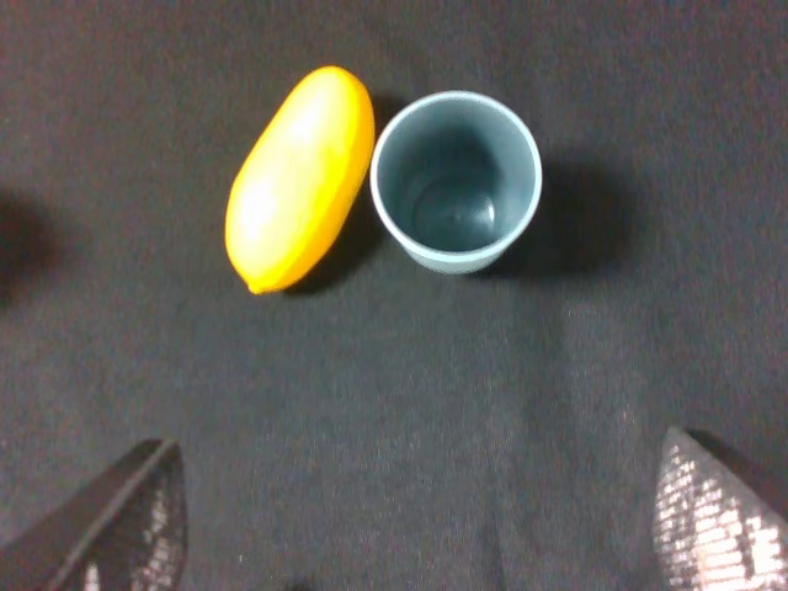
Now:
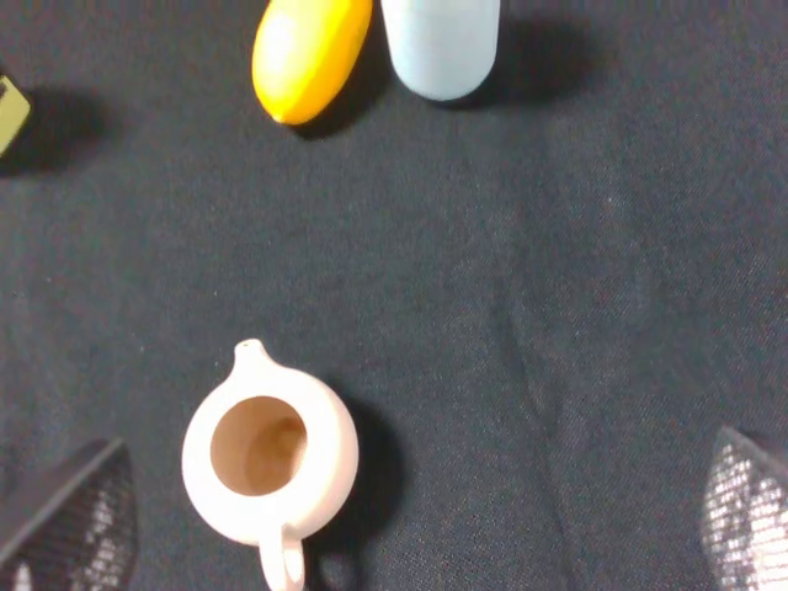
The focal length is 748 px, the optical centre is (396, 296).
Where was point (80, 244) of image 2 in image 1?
[35, 401]
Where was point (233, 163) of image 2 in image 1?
[205, 315]
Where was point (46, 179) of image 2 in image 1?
out of view
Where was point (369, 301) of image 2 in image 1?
[350, 504]
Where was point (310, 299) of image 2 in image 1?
[286, 496]
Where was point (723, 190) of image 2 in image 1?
[751, 417]
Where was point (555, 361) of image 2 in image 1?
out of view
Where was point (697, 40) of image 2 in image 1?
[762, 212]
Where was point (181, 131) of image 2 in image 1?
[145, 266]
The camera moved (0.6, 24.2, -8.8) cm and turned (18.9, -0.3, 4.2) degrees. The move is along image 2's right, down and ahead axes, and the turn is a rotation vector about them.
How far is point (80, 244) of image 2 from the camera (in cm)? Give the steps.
Match in image 1: (35, 401)
Lens distortion: small
Corrected for the turn = (35, 401) rotated by (-18.9, 0.3, -4.2) degrees = (17, 705)
Parallax in y = 705 - 244 = 461 px
Pixels from centre = 705 - 296 = 409 px
Depth = (focal length * move down - pixels from centre * move ahead) / parallax = (748 * 24.2 - 409 * (-8.8)) / 461 = (18101.6 - (-3599.2)) / 461 = 21700.8 / 461 = 47.1 cm
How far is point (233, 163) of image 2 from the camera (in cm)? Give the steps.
Match in image 1: (205, 315)
Lens distortion: small
Corrected for the turn = (205, 315) rotated by (-18.9, 0.3, -4.2) degrees = (208, 588)
Parallax in y = 588 - 163 = 425 px
Pixels from centre = 588 - 296 = 292 px
Depth = (focal length * move down - pixels from centre * move ahead) / parallax = (748 * 24.2 - 292 * (-8.8)) / 425 = (18101.6 - (-2569.6)) / 425 = 20671.2 / 425 = 48.6 cm
